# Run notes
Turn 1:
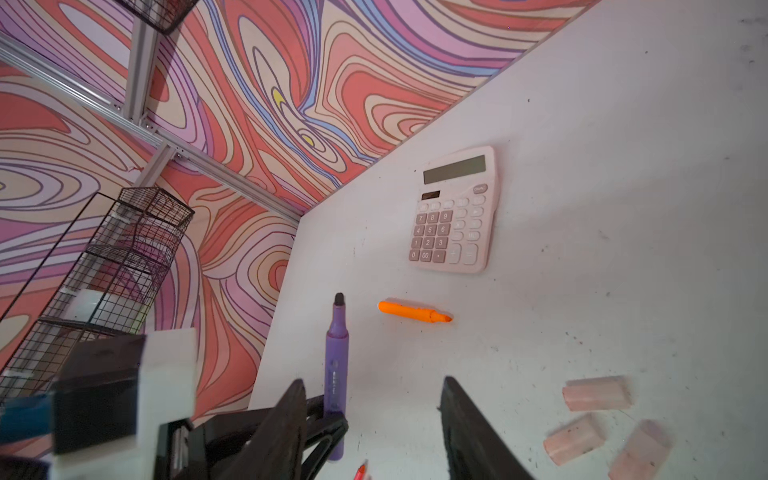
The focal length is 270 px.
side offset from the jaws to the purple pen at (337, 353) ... Left 0.018 m
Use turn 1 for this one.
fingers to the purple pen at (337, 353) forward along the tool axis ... 0.060 m
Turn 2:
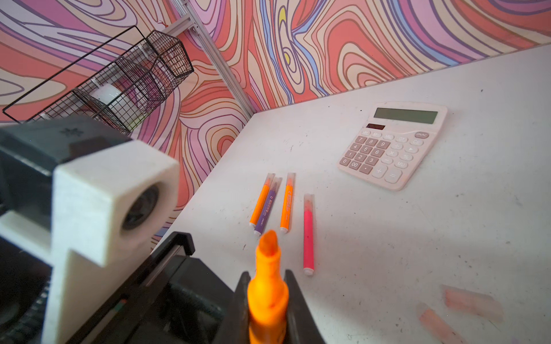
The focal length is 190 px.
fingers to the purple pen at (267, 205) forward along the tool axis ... 0.272 m
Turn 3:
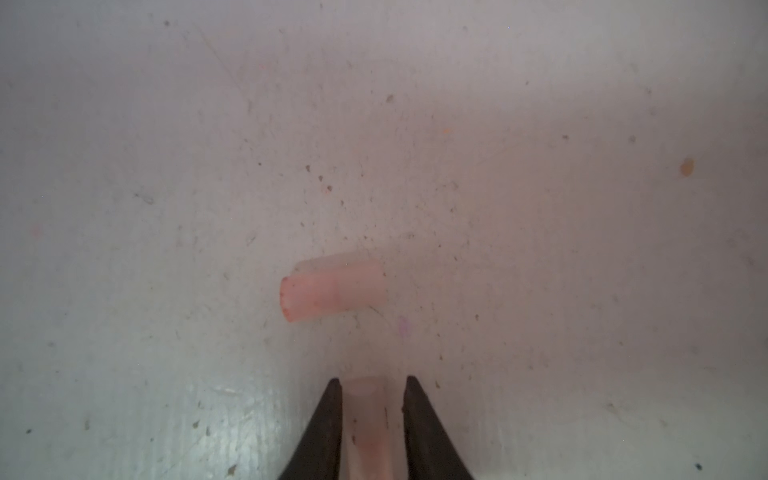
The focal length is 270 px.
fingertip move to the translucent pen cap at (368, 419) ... Right 0.001 m; down 0.014 m; back 0.000 m
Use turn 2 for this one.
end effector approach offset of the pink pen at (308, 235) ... 0.171 m
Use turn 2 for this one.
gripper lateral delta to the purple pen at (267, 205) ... Right 0.010 m
